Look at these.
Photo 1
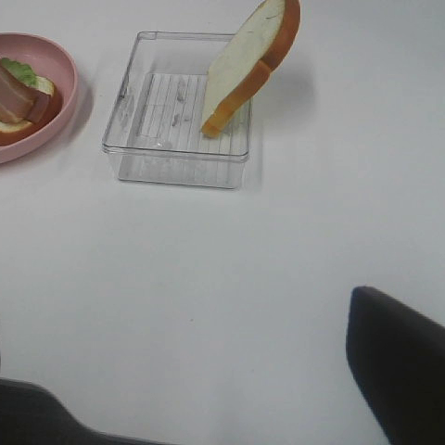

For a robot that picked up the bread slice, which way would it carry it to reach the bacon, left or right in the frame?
left
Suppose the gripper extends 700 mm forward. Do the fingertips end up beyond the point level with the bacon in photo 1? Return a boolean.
true
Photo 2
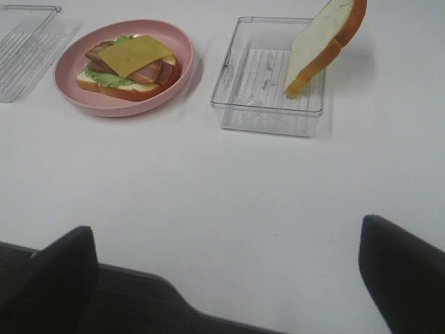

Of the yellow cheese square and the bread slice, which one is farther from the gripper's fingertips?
the yellow cheese square
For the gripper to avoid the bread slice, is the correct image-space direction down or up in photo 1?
down
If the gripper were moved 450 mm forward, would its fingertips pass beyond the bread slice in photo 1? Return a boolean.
true
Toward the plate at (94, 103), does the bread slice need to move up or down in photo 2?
down
